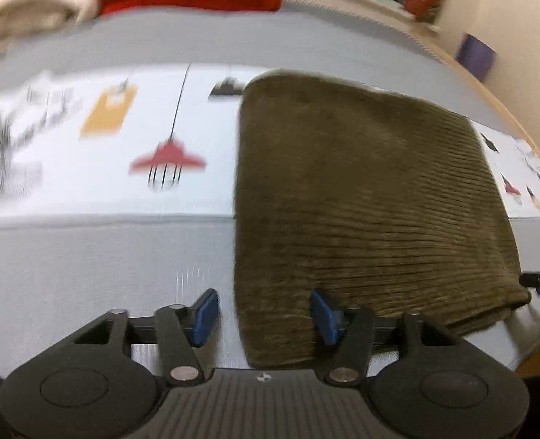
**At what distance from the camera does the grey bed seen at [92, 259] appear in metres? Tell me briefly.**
Its depth is about 0.191 metres.

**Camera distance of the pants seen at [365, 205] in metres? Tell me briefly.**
That's 0.200 metres.

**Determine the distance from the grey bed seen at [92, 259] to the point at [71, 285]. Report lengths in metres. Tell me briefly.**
My estimate is 0.029 metres.

